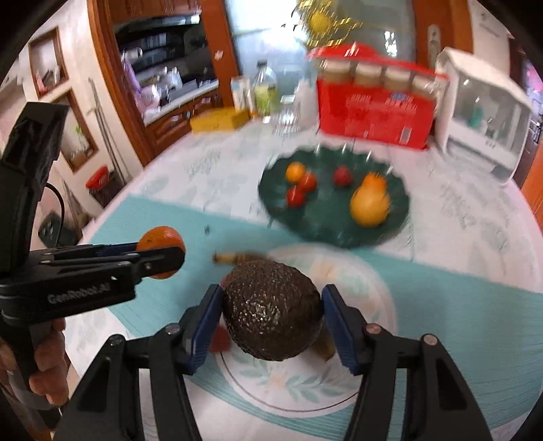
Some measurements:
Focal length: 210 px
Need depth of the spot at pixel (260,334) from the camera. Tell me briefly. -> Maybe 3.6 in.
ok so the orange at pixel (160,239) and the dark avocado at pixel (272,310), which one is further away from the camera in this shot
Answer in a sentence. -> The orange is more distant.
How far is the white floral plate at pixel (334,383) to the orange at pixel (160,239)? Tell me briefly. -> About 8.2 in apart.
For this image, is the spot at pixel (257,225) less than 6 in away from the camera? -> No
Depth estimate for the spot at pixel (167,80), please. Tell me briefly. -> 46.6 in, roughly.
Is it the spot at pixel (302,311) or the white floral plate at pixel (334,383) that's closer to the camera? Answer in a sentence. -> The closer one is the spot at pixel (302,311).
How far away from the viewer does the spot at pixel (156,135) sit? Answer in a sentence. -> The spot at pixel (156,135) sits about 46.1 in away.
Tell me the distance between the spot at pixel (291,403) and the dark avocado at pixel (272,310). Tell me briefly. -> Close to 5.6 in.
